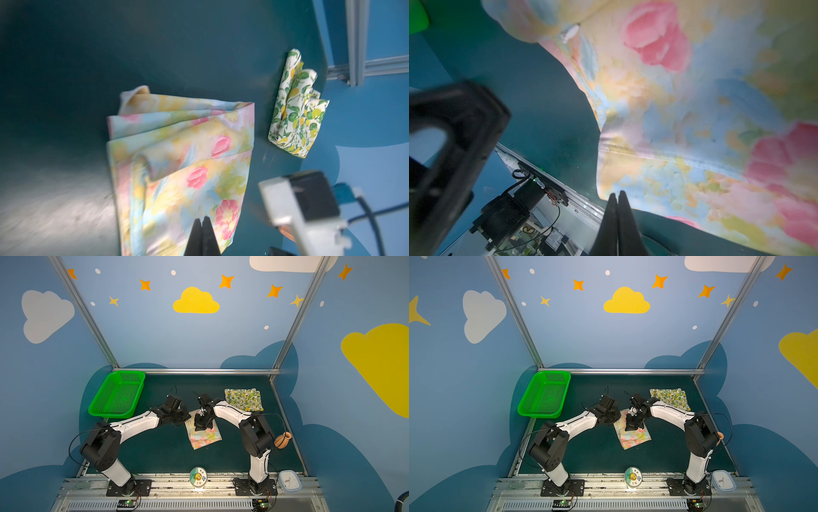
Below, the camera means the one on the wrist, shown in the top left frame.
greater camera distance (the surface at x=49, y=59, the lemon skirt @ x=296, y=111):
The lemon skirt @ x=296, y=111.
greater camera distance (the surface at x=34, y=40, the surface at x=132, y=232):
The surface at x=132, y=232.
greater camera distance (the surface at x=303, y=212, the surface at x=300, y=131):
The surface at x=300, y=131.
